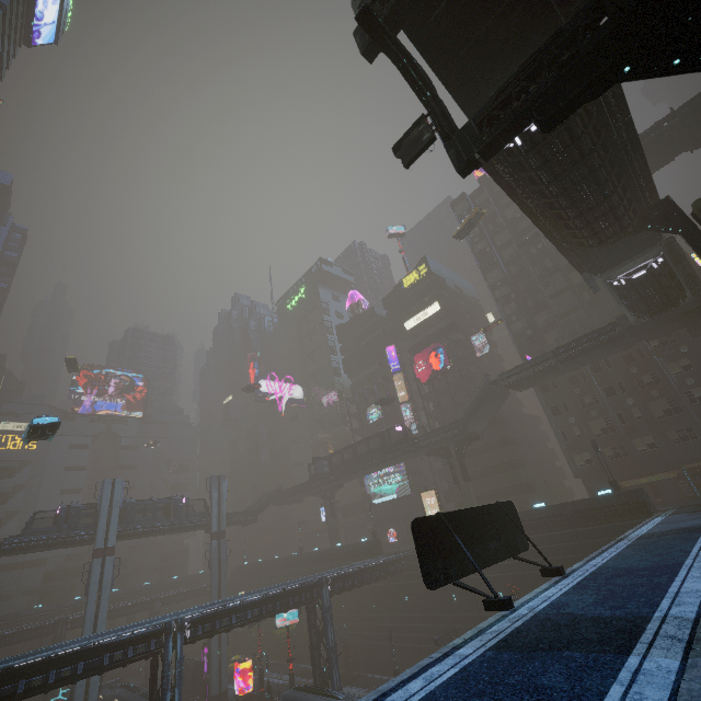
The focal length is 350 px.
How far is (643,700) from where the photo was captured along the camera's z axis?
4.83 meters

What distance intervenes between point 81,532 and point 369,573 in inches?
1380

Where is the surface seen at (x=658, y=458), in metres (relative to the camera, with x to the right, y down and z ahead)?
(30.65, 10.73, 34.84)

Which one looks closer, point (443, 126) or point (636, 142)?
point (443, 126)

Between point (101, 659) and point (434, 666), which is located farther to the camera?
point (101, 659)

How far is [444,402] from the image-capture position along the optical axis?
5650 centimetres

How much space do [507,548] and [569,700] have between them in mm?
10262

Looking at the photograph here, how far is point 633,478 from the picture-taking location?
36906 millimetres

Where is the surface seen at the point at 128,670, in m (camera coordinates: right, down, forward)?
(-43.03, 62.16, 68.00)

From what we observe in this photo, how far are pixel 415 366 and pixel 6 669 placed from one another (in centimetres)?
5147

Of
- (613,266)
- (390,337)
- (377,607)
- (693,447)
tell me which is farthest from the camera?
(390,337)

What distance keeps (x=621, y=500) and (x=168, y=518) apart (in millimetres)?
57385

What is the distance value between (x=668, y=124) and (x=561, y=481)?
46.8 metres

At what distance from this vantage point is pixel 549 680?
587 cm

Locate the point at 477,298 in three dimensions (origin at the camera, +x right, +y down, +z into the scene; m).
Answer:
(26.06, -10.72, 72.19)

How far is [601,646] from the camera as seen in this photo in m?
6.71

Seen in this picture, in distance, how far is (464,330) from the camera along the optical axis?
5944 centimetres

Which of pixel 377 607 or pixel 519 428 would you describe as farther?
pixel 519 428

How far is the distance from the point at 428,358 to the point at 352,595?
3543 centimetres

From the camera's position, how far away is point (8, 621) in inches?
2395

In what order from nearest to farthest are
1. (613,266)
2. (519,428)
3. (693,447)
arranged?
(613,266) < (693,447) < (519,428)

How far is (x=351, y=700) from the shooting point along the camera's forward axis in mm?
36906

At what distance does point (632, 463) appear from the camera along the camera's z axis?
37375mm
